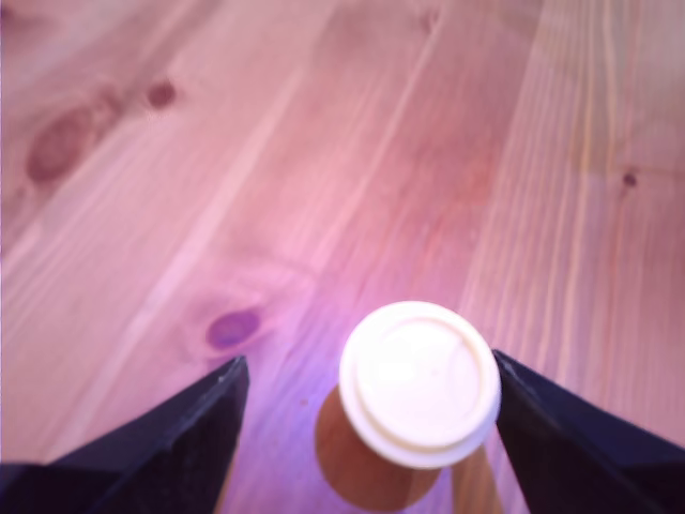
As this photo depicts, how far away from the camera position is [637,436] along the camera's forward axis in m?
0.082

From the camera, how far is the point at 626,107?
21.7cm

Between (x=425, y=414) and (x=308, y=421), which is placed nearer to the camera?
(x=425, y=414)

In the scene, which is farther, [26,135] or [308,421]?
[26,135]

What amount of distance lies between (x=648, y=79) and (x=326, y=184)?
0.552 feet

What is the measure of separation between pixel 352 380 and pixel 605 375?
0.096m

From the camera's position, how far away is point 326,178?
178 millimetres

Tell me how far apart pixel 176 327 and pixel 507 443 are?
0.318 ft

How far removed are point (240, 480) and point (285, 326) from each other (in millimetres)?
44

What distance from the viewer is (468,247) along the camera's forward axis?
17.1cm

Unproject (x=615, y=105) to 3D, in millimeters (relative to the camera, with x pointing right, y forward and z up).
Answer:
(121, 217, 70)

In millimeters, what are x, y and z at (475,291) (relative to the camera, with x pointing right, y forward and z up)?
(44, 163, -10)

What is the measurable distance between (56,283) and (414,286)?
11.2 cm

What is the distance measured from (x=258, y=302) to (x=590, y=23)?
221 mm

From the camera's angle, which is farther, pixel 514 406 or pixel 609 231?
pixel 609 231

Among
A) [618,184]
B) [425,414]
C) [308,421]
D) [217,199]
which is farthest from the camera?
[618,184]

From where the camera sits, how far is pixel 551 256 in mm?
174

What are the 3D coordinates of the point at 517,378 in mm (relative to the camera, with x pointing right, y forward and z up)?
(38, 108, -26)

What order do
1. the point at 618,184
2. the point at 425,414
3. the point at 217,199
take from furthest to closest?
the point at 618,184, the point at 217,199, the point at 425,414

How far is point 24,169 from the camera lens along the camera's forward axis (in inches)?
6.45

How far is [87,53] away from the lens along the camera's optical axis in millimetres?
192

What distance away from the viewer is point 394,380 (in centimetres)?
10.4

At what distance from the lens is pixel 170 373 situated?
13.9cm
